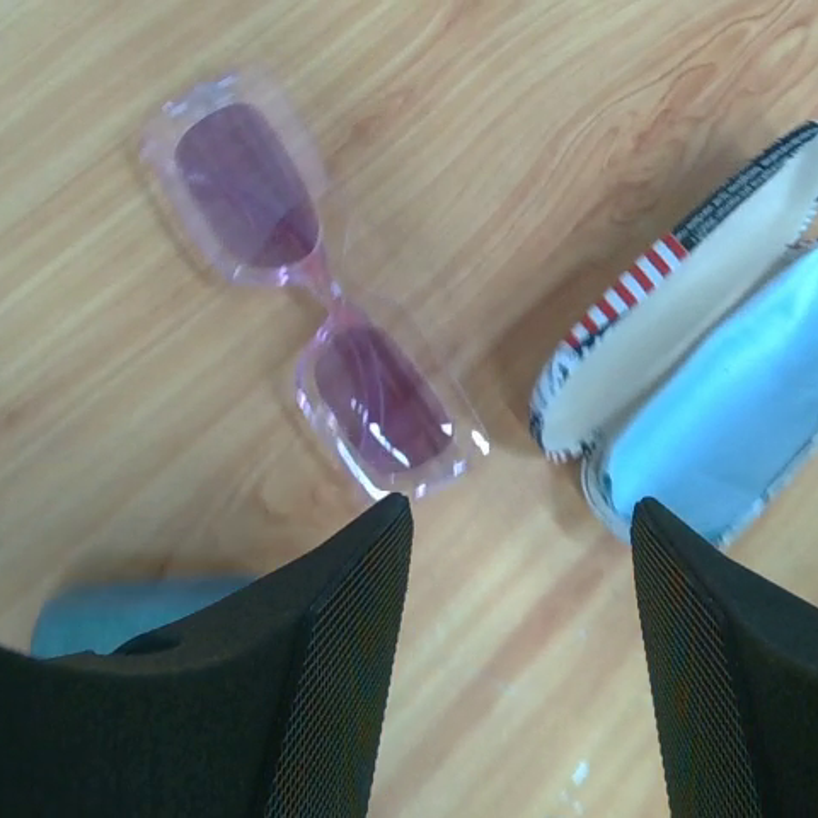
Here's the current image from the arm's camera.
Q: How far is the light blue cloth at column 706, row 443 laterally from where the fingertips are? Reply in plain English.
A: For the light blue cloth at column 706, row 443: 6.8cm to the right.
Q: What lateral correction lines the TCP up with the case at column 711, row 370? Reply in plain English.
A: Around 7.2cm to the right.
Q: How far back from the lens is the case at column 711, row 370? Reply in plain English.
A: About 28.2cm from the camera.
